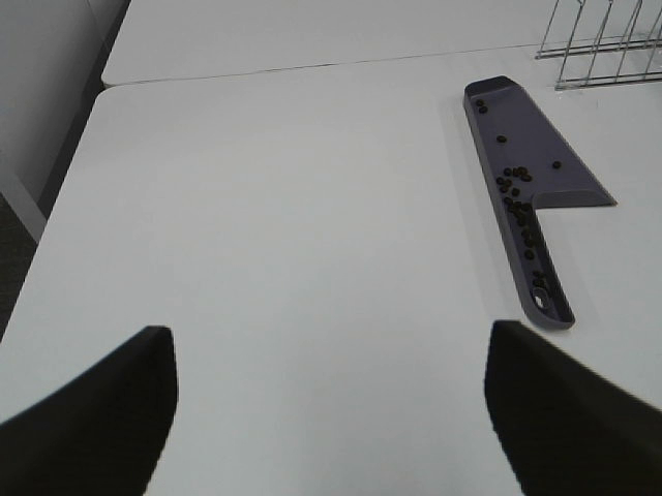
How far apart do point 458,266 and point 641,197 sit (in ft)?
0.64

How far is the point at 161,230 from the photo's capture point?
487 mm

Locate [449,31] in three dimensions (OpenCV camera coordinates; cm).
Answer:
(16.2, -26.2, 69.2)

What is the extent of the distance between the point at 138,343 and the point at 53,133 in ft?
2.16

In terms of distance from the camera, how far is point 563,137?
52.4 centimetres

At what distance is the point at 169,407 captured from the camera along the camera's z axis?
0.376 feet

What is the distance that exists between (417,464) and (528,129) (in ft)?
1.17

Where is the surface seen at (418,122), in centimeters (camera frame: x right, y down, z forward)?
(10.0, -11.5, 57.2)

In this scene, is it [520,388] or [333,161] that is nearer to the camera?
[520,388]

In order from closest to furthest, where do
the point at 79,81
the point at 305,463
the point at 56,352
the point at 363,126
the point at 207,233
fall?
the point at 305,463 < the point at 56,352 < the point at 207,233 < the point at 363,126 < the point at 79,81

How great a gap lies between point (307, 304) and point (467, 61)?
1.301ft

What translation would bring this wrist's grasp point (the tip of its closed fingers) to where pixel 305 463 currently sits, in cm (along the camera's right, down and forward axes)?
(-1.6, 12.8, 22.3)

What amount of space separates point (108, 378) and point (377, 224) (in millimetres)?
399

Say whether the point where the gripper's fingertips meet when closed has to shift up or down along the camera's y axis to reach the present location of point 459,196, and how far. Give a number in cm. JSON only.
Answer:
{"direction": "up", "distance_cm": 5.9}

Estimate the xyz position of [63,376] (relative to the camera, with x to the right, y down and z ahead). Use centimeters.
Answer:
(-20.3, 11.6, 39.5)

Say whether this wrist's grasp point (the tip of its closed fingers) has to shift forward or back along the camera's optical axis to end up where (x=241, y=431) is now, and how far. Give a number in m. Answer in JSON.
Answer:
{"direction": "forward", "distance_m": 0.240}

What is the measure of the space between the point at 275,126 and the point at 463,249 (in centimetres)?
25.7

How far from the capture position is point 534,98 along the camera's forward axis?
0.59 meters

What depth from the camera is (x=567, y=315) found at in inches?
15.18

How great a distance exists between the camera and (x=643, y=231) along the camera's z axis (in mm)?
459

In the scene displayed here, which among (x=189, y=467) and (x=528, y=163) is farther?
(x=528, y=163)

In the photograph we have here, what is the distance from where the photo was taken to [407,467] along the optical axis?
0.34m

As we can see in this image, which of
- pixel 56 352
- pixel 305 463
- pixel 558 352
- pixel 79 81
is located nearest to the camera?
pixel 558 352

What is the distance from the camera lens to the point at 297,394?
376 mm

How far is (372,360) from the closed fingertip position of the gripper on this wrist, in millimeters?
281

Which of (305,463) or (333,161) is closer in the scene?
(305,463)

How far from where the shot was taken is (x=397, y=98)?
0.60 m
